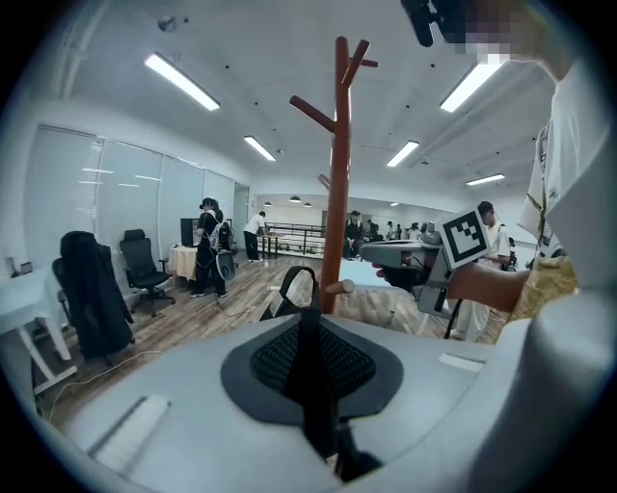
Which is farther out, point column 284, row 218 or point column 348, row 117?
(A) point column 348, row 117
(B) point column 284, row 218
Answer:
(B) point column 284, row 218
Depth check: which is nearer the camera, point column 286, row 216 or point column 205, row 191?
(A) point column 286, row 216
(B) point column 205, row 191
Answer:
(B) point column 205, row 191
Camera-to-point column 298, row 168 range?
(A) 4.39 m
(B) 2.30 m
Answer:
(A) 4.39 m
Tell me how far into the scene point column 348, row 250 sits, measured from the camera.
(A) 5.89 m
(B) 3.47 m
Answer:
(B) 3.47 m
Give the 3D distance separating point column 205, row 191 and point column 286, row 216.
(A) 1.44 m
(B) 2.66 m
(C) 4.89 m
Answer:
(B) 2.66 m
